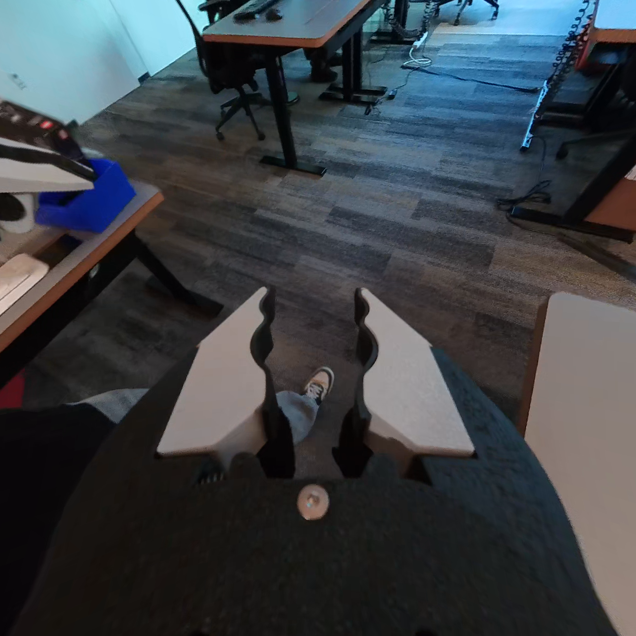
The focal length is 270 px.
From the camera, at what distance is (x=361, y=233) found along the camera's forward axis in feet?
5.473

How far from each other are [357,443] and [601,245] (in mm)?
1638

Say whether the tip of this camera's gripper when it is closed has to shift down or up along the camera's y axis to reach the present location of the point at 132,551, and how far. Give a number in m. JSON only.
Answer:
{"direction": "down", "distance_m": 0.053}

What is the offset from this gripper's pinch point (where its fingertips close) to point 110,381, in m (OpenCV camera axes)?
(-1.075, 0.342, 1.231)

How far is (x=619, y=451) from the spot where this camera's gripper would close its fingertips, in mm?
488

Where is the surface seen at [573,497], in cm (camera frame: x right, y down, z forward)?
(32.2, 22.7, 33.7)

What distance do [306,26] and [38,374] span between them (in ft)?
7.611

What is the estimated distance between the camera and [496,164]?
5.919 feet

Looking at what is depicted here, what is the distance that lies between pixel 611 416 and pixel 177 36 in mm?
5297

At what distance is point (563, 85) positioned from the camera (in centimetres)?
213.6

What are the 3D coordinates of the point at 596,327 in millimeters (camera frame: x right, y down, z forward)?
(455, 15, 436)

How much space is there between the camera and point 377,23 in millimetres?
3162

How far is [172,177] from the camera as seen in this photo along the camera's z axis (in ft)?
7.331

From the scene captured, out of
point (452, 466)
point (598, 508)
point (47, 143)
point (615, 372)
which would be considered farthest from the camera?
point (47, 143)

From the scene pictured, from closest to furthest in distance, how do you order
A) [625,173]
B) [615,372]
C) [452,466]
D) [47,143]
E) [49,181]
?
[452,466] → [49,181] → [615,372] → [47,143] → [625,173]

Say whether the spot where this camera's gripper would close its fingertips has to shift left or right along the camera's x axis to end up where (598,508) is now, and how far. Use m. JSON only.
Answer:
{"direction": "right", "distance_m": 0.346}

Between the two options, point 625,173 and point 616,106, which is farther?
point 616,106

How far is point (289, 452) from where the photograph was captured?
3.296 feet

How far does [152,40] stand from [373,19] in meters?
2.675

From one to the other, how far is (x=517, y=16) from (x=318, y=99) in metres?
2.403

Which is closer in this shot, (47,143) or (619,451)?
(619,451)

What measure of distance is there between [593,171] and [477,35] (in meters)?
2.256

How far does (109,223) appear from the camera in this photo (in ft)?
2.674

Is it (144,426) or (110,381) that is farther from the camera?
(110,381)

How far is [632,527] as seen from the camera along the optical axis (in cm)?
31.7

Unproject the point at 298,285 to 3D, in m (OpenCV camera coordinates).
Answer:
(-0.114, -0.190, 1.540)

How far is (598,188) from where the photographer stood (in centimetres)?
128.1
